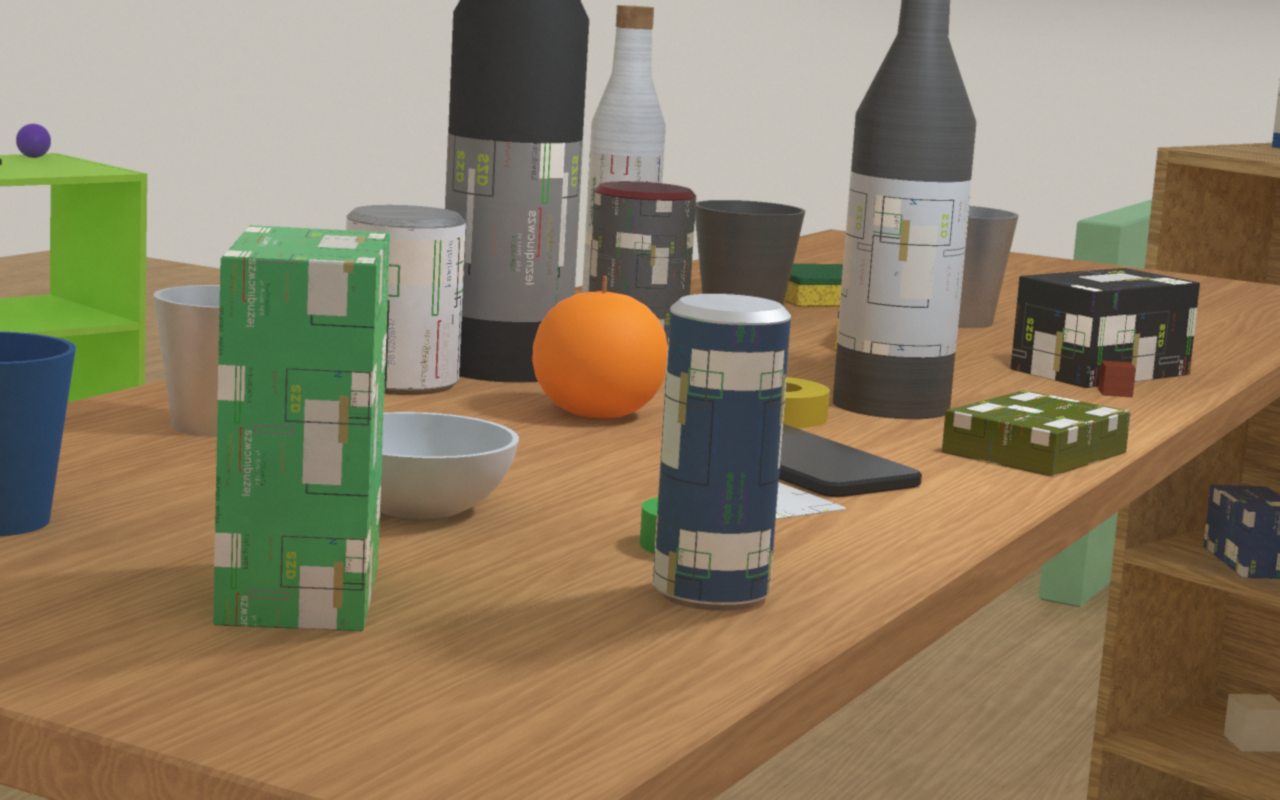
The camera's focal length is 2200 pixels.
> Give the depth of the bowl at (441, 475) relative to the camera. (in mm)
Close to 1058 mm.
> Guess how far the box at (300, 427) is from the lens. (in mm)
Estimated at 892 mm.
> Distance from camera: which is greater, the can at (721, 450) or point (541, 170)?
Point (541, 170) is further away.
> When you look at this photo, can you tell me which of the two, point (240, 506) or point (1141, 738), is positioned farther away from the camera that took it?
Looks like point (1141, 738).
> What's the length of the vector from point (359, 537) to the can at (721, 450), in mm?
Roughly 161 mm in a straight line.
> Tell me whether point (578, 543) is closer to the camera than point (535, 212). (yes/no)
yes
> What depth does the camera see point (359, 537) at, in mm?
It's 904 mm away.
